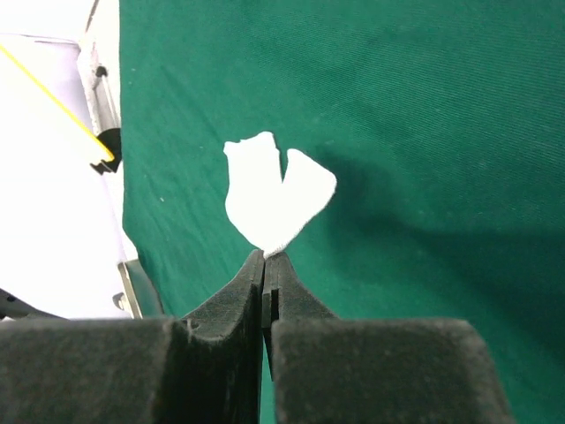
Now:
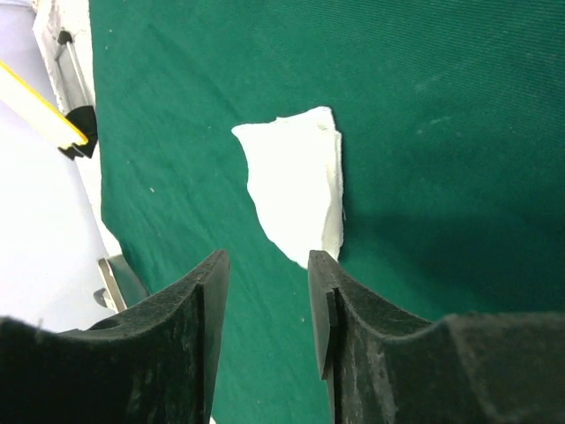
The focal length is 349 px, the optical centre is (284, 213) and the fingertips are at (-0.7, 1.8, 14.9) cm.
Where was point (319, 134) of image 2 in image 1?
[269, 152]
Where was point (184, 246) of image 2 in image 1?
[186, 249]
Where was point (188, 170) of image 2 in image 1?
[187, 182]
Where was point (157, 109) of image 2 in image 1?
[166, 133]
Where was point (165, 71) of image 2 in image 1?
[172, 103]
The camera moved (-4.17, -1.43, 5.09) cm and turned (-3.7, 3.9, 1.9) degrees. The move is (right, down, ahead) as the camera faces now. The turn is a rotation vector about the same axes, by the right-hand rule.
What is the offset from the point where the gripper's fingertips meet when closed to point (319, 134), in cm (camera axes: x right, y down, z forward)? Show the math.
In image 1: (269, 152)
Lens distortion: small
Corrected for the turn = (269, 152) rotated by (3.7, -3.9, -1.9) degrees = (242, 129)
Shift in x = 242 - 319 = -77 px
Pixels from centre = 242 - 284 = -42 px
Depth = (focal length · move right - pixels from centre · move ahead) / shift = (349 · (-4.17) - (-42) · 5.09) / (-77) = (-1455.33 - (-213.78)) / (-77) = -1241.55 / (-77) = 16.1 cm
Right of the camera = (x - centre x) · depth / focal length = (319 - 284) · 16.1 / 349 = 1.6 cm
Down from the camera = (y - centre y) · depth / focal length = (134 - 213) · 16.1 / 349 = -3.6 cm
From the fingertips = (right, down, depth) - fingertips = (1.6, -3.6, 16.1) - (-0.7, 1.8, 14.9) = (2.3, -5.4, 1.2) cm
Between the fingers? no
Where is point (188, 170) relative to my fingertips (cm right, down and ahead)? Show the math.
In image 1: (187, 182)
Lens distortion: small
Corrected for the turn = (187, 182) rotated by (3.7, -3.9, -1.9) degrees = (159, 162)
Shift in x = 159 - 188 = -29 px
Pixels from centre = 159 - 284 = -125 px
Depth = (focal length · move right - pixels from centre · move ahead) / shift = (349 · (-4.17) - (-125) · 5.09) / (-29) = (-1455.33 - (-636.25)) / (-29) = -819.08 / (-29) = 28.2 cm
Right of the camera = (x - centre x) · depth / focal length = (188 - 284) · 28.2 / 349 = -7.8 cm
Down from the camera = (y - centre y) · depth / focal length = (170 - 213) · 28.2 / 349 = -3.5 cm
From the fingertips = (right, down, depth) - fingertips = (-7.8, -3.5, 28.2) - (-0.7, 1.8, 14.9) = (-7.1, -5.3, 13.3) cm
Between the fingers? no
